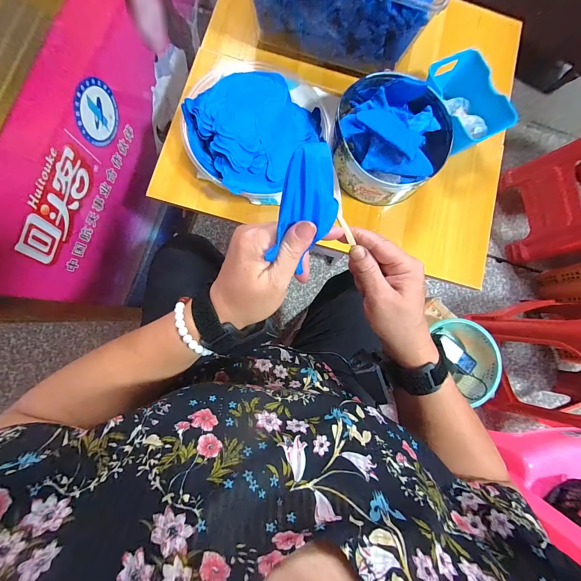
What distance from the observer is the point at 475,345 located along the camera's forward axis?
2.483ft

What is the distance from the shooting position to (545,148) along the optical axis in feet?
3.343

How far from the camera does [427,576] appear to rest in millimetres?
152

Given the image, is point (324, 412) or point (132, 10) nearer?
point (324, 412)

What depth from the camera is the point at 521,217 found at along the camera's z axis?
98.5cm

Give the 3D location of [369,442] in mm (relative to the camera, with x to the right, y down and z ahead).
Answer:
(66, 127, 223)

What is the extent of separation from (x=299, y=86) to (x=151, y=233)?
1.513ft

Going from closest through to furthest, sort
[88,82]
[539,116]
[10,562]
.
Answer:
[10,562]
[88,82]
[539,116]

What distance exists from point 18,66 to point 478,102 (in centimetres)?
64.8

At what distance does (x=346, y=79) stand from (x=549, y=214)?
0.852 metres

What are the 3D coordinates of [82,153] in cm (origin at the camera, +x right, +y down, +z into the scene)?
(-31.3, -20.6, 40.1)

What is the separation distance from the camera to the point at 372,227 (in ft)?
1.549

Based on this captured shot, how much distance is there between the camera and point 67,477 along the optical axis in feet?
0.541

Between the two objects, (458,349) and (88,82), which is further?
(458,349)

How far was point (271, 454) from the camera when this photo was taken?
190mm

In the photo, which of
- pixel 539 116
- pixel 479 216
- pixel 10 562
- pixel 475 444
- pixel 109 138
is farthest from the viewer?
pixel 539 116

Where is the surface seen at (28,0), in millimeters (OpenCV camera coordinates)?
(-261, -289, 265)

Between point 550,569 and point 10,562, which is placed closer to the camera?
point 10,562

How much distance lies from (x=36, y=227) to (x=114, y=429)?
1.116ft

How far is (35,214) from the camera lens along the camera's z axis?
1.176 feet

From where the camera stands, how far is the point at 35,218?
1.181ft

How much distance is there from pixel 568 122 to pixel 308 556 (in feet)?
5.312

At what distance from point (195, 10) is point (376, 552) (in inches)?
34.86
